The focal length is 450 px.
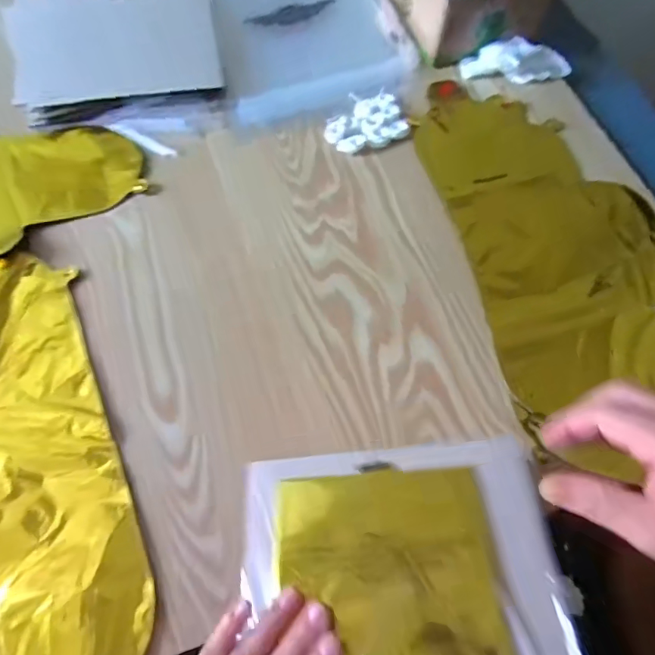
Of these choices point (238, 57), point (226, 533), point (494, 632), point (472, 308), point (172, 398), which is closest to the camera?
point (494, 632)

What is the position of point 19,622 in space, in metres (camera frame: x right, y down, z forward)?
(-0.210, 0.201, 0.284)

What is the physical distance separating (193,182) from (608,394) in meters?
0.41

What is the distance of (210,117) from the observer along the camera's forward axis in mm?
511

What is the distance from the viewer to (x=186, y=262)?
43.5 centimetres

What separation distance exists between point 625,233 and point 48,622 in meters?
0.57

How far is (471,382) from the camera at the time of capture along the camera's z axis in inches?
14.96

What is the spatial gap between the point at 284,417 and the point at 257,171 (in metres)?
0.27

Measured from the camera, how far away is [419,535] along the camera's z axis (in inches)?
11.22

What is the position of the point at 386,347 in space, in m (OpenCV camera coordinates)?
(0.051, 0.019, 0.394)

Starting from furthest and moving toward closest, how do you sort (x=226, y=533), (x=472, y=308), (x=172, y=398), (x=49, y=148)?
(x=49, y=148), (x=472, y=308), (x=172, y=398), (x=226, y=533)

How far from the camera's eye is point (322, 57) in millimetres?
555

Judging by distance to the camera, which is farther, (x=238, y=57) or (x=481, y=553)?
(x=238, y=57)

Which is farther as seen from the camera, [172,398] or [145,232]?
[145,232]

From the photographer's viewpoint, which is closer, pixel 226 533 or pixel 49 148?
pixel 226 533

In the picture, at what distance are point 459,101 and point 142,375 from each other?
448 millimetres

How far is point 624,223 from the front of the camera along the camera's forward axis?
1.483ft

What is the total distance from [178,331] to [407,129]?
0.32 meters

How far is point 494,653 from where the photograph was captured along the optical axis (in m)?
0.25

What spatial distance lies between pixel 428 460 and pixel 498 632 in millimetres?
108

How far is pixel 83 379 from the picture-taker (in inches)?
14.70

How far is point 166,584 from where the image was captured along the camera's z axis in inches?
11.97

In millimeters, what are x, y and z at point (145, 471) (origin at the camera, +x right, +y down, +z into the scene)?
(-143, 113, 341)
